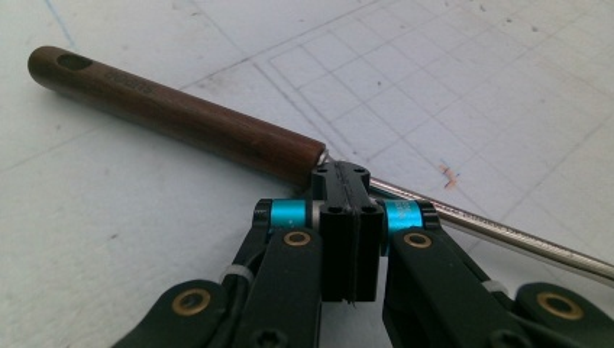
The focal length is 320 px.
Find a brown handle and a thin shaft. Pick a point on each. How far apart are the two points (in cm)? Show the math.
Brown handle: at (235, 135), depth ≈ 11.3 cm
Thin shaft: at (509, 237), depth ≈ 10.2 cm
Gap in the image plane ≈ 9.8 cm
Depth gap = 11.3 - 10.2 = 1.1 cm
Distance = √(gap in the image plane² + depth gap²) = √(9.8² + 1.1²) = 9.9 cm
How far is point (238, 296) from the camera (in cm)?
6.0
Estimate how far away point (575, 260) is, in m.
0.087
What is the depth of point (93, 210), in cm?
10.8
